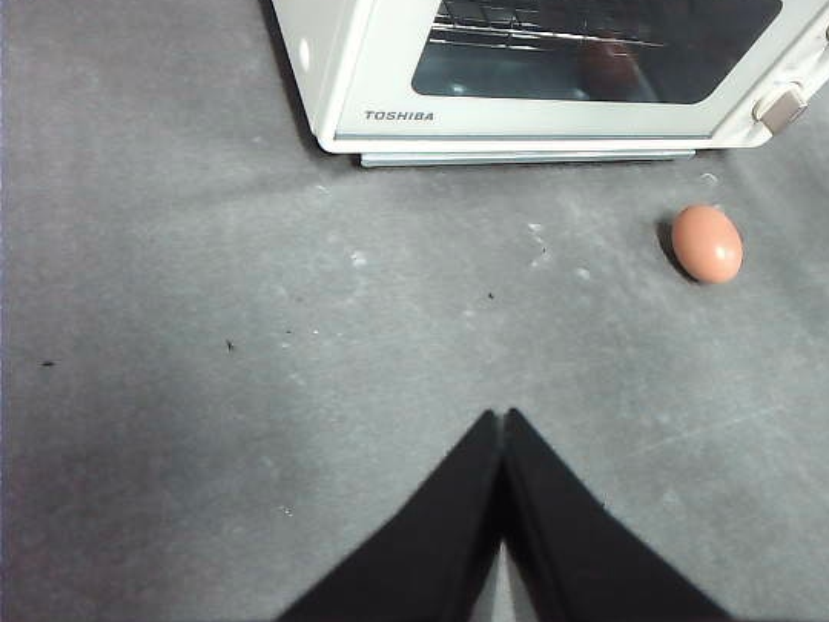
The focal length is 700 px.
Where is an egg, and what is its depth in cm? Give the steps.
Pixel: (708, 244)
Endpoints: (678, 215), (736, 274)
Size in pixels = √((736 - 678)² + (274 - 215)²) = 83 px
Physical size ≈ 5.7 cm
Distance = focal length × physical size / size in pixels = 700 × 5.7 / 83 = 48.1 cm
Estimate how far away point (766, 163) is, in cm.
61.5
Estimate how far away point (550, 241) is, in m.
0.457
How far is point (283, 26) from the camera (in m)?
0.419
